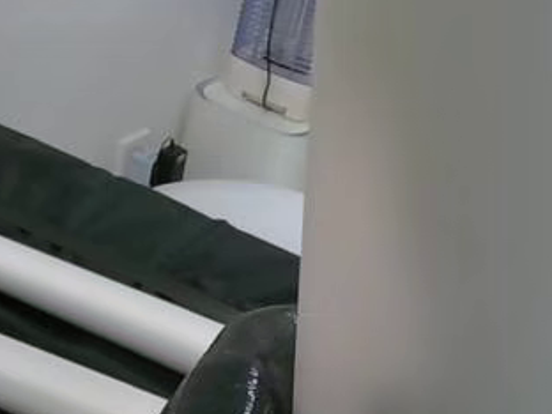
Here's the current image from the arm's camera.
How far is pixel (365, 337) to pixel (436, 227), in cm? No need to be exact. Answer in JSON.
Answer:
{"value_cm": 1}
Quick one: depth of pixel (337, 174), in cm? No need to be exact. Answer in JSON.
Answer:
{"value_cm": 6}
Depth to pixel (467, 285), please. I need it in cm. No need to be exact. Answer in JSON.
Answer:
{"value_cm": 5}
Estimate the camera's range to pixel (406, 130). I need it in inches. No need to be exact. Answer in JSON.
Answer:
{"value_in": 2}
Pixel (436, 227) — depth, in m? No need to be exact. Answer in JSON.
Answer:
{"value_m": 0.06}
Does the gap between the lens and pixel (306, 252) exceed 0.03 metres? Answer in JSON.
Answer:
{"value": true}
